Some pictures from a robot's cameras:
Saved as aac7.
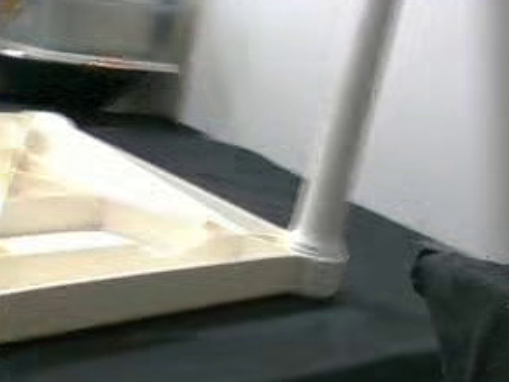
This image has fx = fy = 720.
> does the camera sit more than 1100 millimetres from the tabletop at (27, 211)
no
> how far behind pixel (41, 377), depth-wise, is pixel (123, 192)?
Close to 335 millimetres.
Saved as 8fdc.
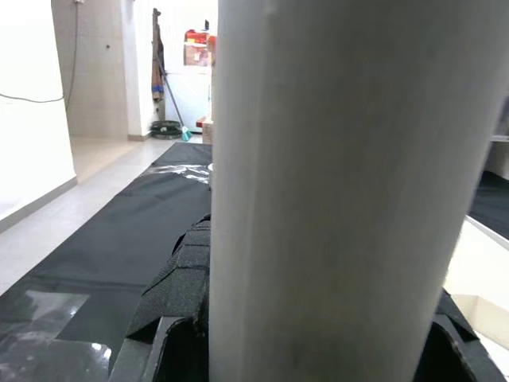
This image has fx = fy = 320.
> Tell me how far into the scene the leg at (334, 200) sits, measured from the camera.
I'd estimate 53 millimetres.
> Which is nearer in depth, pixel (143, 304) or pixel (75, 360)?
Pixel (143, 304) is closer to the camera.
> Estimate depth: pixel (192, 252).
Estimated at 75 millimetres.
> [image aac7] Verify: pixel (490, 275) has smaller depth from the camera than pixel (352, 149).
yes
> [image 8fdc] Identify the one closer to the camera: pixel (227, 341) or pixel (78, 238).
Pixel (227, 341), I think.
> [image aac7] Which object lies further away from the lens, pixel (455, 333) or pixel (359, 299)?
I think pixel (359, 299).
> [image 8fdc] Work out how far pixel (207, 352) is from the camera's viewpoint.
It's 63 millimetres away.
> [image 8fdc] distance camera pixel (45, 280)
318 millimetres, roughly.
